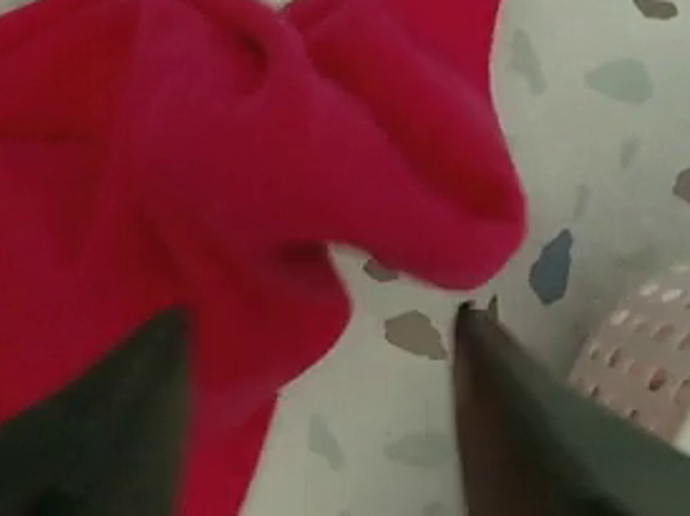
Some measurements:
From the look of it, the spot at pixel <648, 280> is 28 centimetres from the camera.
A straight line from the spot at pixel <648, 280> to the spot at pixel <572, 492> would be 21 centimetres long.
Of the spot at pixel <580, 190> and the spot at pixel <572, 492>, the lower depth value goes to the spot at pixel <572, 492>.
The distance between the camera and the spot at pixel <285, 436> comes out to 28 centimetres.
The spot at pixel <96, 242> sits 24 centimetres from the camera.
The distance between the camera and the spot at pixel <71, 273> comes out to 24 centimetres.
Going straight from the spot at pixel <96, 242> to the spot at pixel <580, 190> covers 13 centimetres.
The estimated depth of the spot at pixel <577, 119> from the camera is 28 centimetres.
